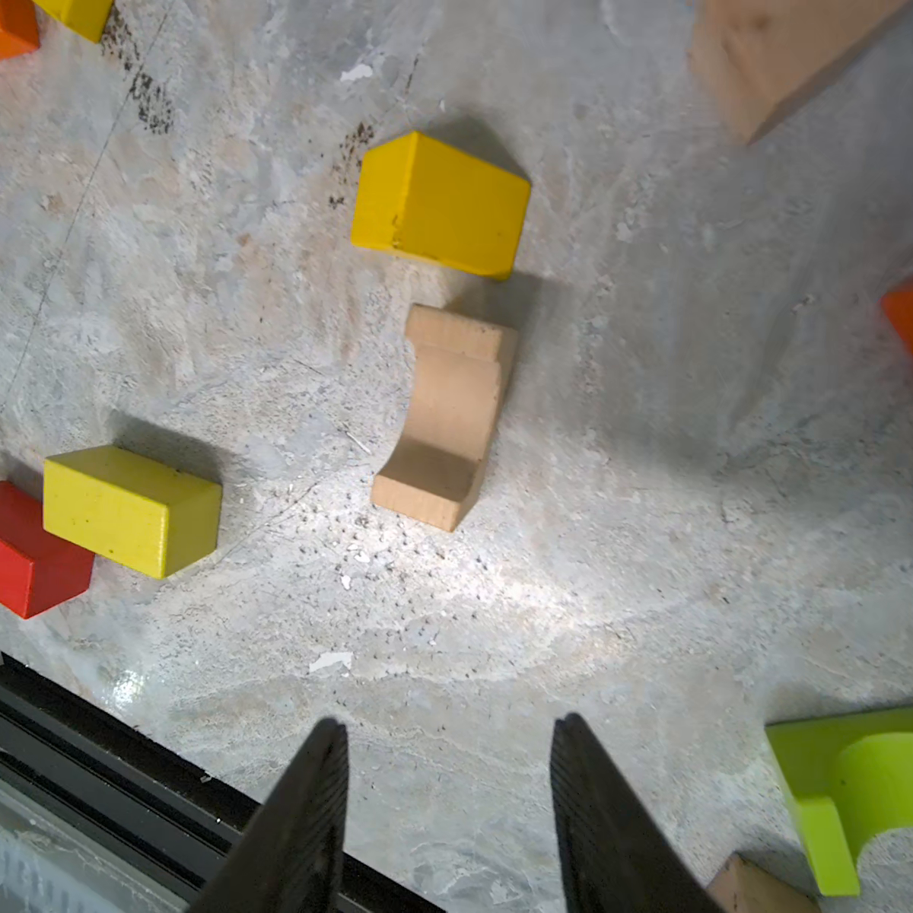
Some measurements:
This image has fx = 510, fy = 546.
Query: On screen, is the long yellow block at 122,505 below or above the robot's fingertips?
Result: Above
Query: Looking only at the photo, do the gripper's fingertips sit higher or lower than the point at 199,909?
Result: Higher
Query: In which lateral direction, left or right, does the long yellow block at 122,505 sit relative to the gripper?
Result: Left
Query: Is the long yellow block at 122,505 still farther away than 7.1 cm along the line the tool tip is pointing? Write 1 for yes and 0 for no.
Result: 1
